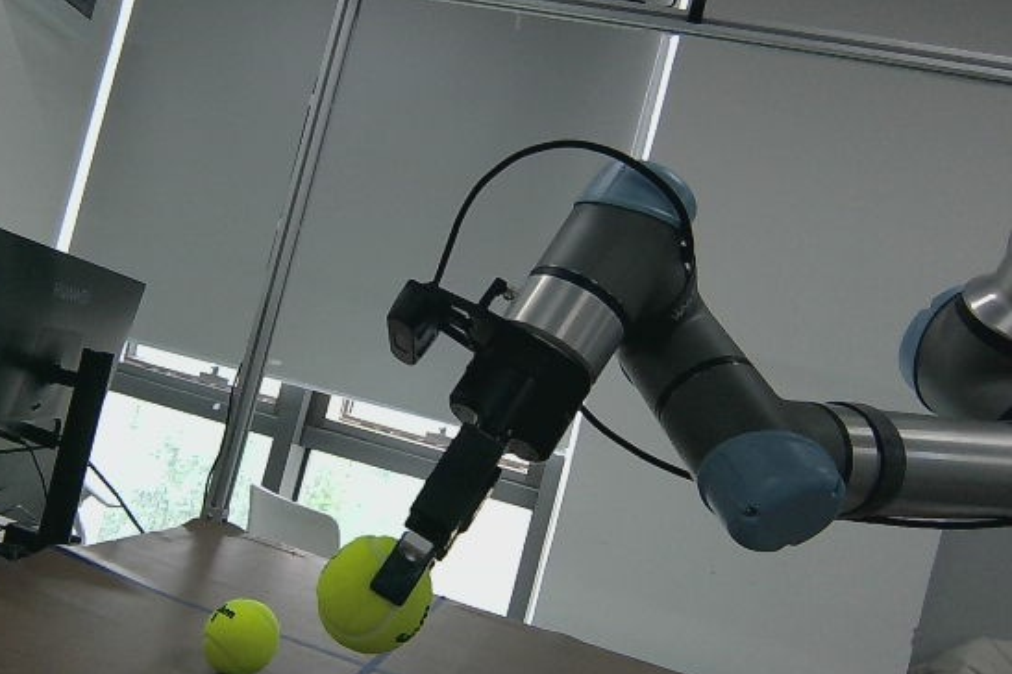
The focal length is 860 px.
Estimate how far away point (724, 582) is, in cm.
223.1
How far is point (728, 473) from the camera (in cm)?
53.8
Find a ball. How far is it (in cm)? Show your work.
Position in the image: (359, 619)
Opposite edges: (333, 559), (412, 635)
Size in the image = √((412 - 333)² + (635 - 559)²) = 110 px
Actual size ≈ 7.5 cm
Depth = focal length · actual size / size in the image = 860 · 7.5 / 110 = 58.6 cm
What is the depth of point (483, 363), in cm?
53.0
